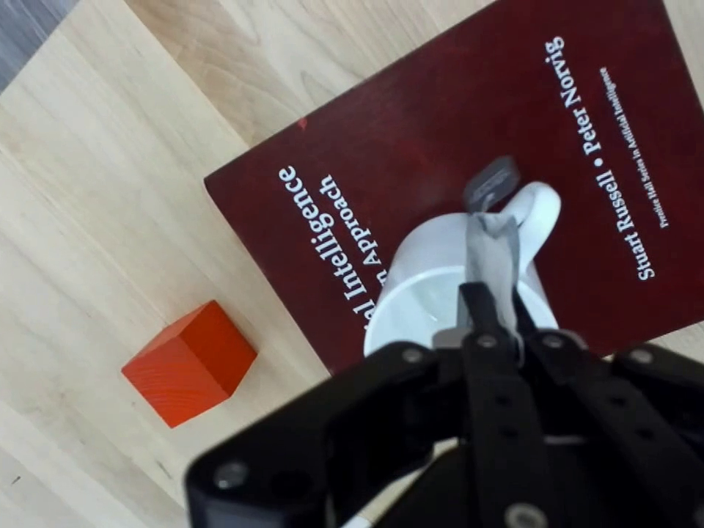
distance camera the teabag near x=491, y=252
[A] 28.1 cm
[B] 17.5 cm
B
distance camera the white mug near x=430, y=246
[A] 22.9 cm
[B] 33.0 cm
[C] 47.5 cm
A
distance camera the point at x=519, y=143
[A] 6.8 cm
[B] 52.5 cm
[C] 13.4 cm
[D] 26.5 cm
D
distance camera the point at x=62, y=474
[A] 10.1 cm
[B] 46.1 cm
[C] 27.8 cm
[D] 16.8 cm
B
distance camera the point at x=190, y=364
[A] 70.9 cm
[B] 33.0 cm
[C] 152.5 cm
B
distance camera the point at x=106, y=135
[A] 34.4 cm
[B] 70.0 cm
A
